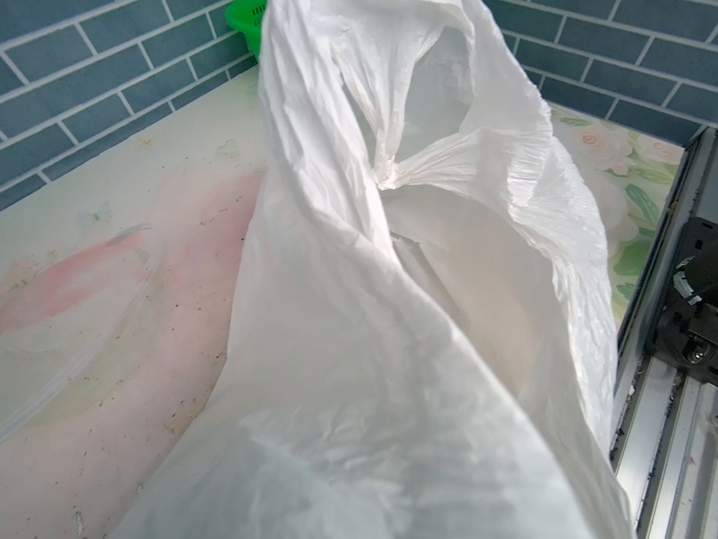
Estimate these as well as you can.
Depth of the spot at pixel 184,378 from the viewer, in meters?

0.31 m.

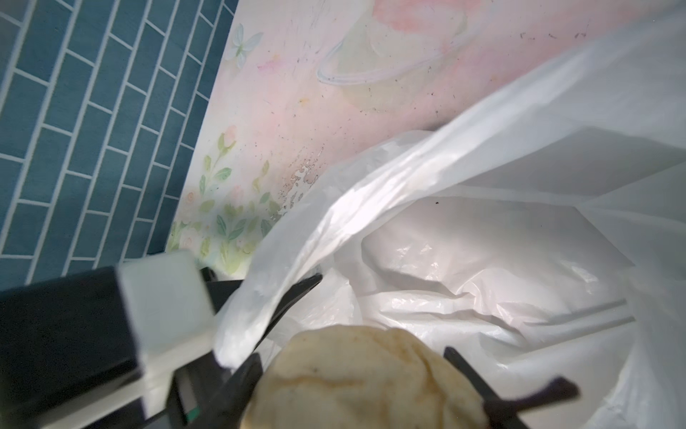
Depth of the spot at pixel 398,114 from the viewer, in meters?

0.35 m.

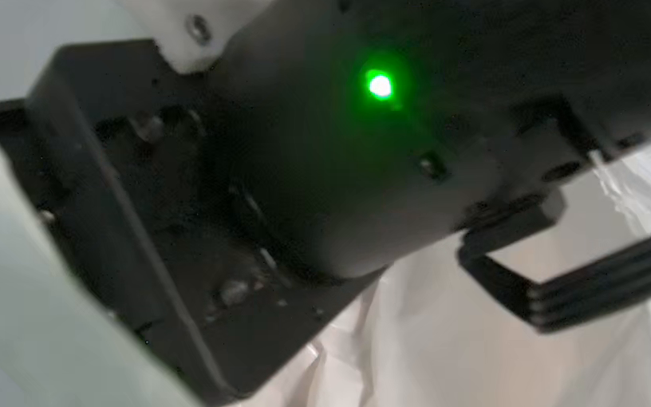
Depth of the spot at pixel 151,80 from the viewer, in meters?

0.10 m.

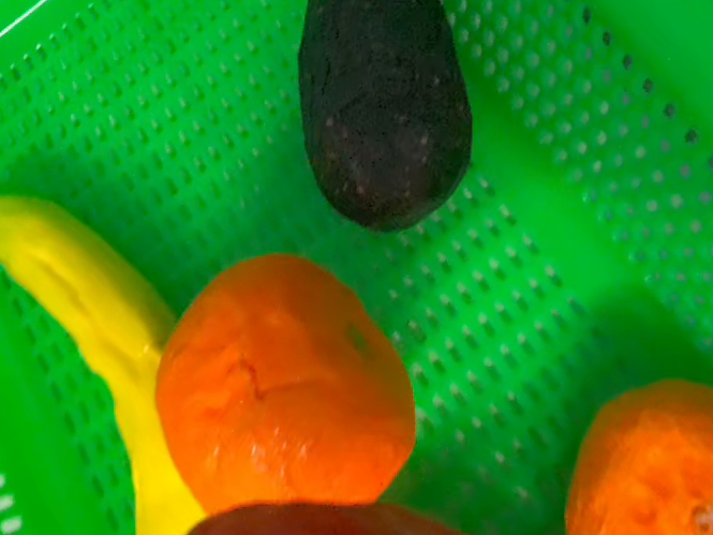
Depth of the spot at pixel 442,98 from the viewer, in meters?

0.21 m.

